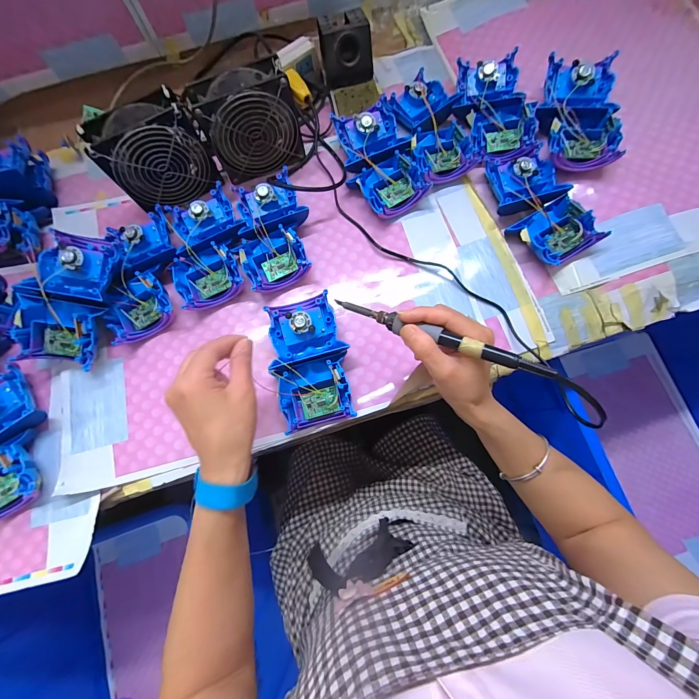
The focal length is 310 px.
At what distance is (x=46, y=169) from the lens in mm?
466

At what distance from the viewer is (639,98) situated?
0.46 m

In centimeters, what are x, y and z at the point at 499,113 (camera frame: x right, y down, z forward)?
(21.8, -34.2, 45.4)

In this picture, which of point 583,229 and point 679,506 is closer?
point 583,229

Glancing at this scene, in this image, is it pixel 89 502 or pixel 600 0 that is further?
pixel 600 0

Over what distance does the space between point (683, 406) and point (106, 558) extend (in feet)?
4.79

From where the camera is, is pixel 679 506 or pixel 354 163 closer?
pixel 354 163

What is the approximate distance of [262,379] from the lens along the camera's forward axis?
40.3 cm

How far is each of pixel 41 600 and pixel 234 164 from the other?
2.869 feet

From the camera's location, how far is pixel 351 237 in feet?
1.44

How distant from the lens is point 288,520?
1.799ft

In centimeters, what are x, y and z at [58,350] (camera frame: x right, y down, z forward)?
(-35.5, 0.2, 38.2)

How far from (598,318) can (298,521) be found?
53.6 centimetres

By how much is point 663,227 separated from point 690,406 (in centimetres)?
64.7

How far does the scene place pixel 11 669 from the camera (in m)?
0.54

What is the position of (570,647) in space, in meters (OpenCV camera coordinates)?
(0.131, 0.176, 0.185)

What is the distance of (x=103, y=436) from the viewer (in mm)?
385

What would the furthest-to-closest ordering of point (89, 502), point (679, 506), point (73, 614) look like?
point (679, 506) > point (73, 614) > point (89, 502)

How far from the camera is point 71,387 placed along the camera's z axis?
0.40 meters

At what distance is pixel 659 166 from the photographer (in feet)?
1.38

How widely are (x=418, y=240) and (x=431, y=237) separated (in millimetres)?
17

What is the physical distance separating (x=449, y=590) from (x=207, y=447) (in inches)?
8.59

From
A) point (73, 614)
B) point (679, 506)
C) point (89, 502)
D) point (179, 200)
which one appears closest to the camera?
point (89, 502)
